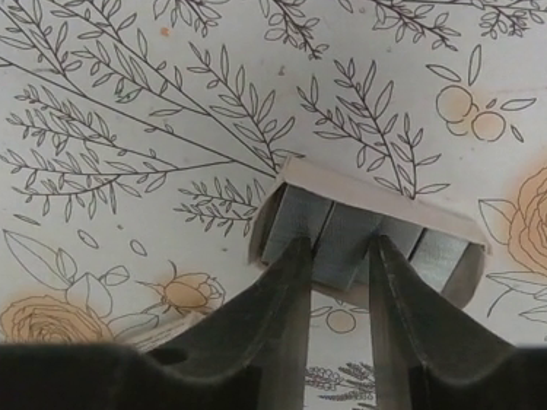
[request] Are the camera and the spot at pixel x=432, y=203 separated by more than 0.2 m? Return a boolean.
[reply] False
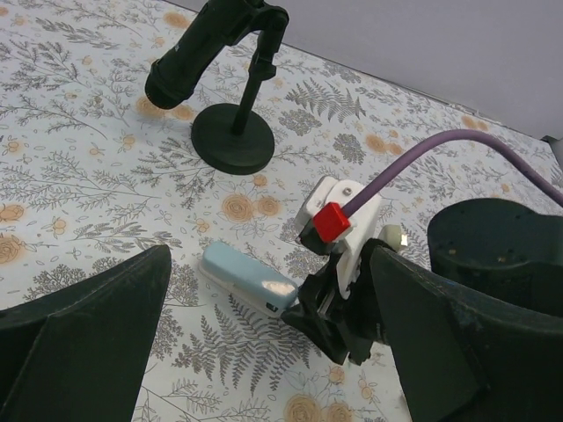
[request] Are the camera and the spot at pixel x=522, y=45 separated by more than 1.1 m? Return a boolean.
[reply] False
